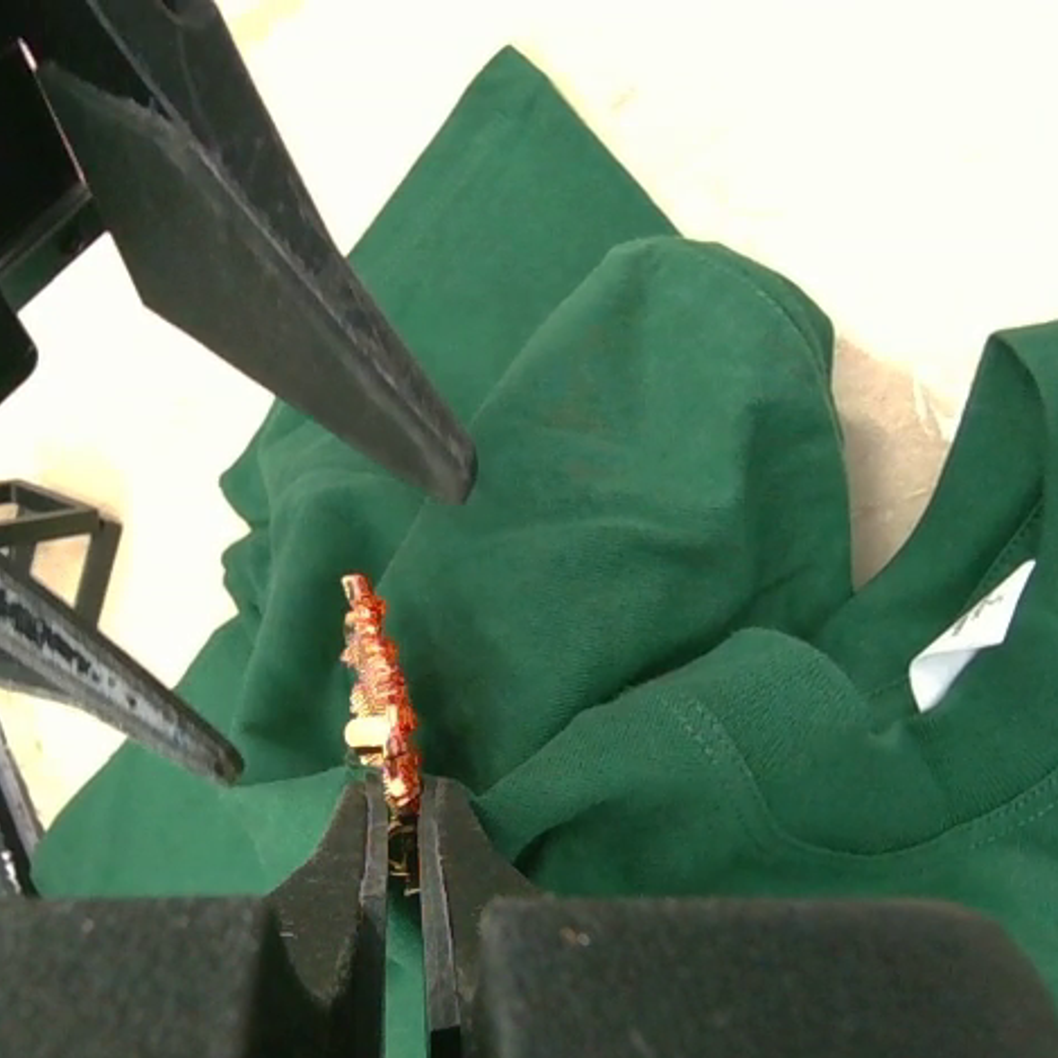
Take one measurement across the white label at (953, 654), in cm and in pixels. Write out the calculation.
Physical size ≈ 2.8 cm
Edge pixels: (914, 691), (1026, 587)
Apparent size = √((1026 − 914)² + (691 − 587)²) = 153 px
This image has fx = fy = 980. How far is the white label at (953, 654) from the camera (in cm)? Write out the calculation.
Distance from the camera = focal length × physical size ÷ apparent size = 980 × 2.8 ÷ 153 = 17.9 cm
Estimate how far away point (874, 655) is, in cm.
20.8
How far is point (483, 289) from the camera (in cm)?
31.7
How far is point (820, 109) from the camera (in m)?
0.262
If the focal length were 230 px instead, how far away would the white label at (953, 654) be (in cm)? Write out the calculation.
Distance from the camera = focal length × physical size ÷ apparent size = 230 × 2.8 ÷ 153 = 4.2 cm
